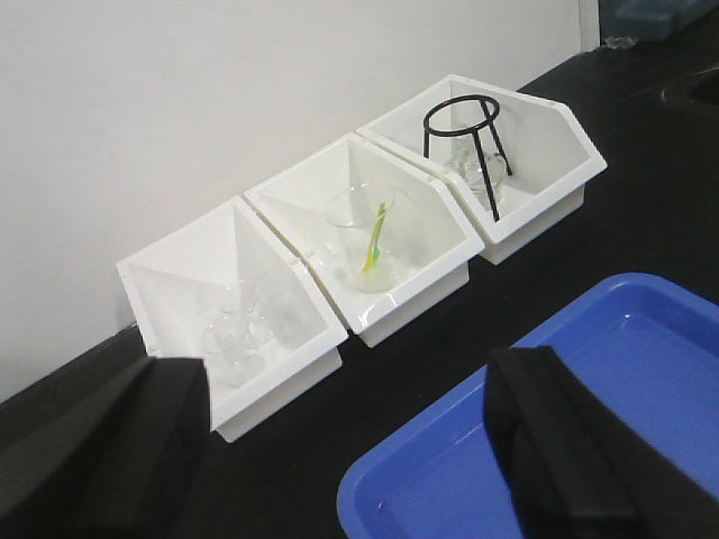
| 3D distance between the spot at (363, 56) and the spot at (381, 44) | 3 centimeters |
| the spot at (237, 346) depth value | 60 centimeters |
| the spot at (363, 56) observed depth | 71 centimeters |
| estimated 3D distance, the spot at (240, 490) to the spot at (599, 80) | 72 centimeters |
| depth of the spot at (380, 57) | 73 centimeters |
